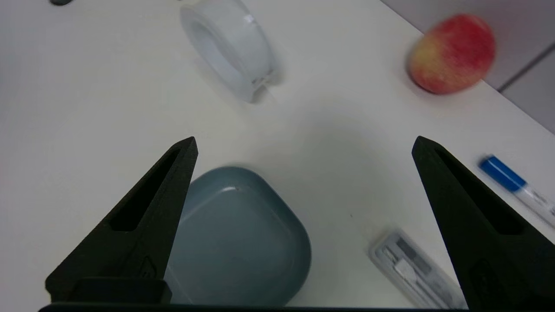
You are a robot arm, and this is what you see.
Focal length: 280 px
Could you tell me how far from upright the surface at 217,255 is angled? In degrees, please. 89
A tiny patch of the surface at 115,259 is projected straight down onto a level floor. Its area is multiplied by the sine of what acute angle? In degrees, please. 53
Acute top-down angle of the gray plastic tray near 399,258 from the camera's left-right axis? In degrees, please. 47
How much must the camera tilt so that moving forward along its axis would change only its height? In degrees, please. 23
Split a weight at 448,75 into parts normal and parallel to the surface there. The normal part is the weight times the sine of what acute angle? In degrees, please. 23
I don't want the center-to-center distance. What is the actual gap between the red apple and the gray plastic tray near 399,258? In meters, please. 0.156
